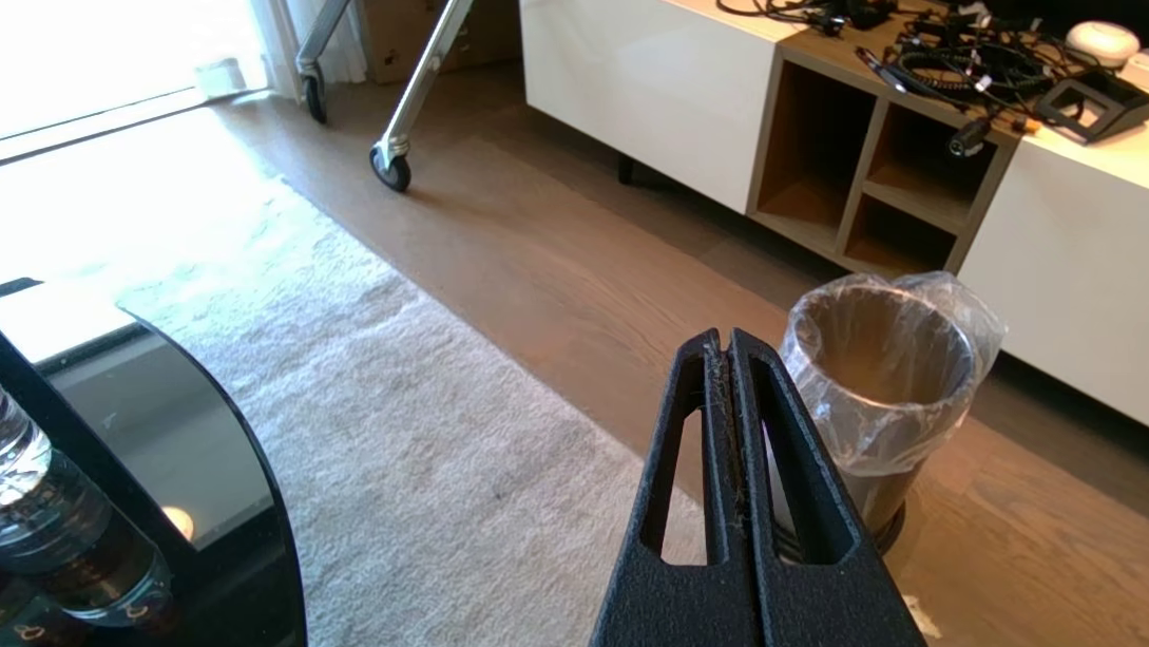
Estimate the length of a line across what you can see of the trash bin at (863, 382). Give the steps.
True size ≈ 19.7 cm
Endpoints: (784, 336), (951, 433)
Size in the image = √((951 - 784)² + (433 - 336)²) = 193 px
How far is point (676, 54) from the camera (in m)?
1.174
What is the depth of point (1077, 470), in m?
1.036
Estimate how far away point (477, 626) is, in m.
0.814
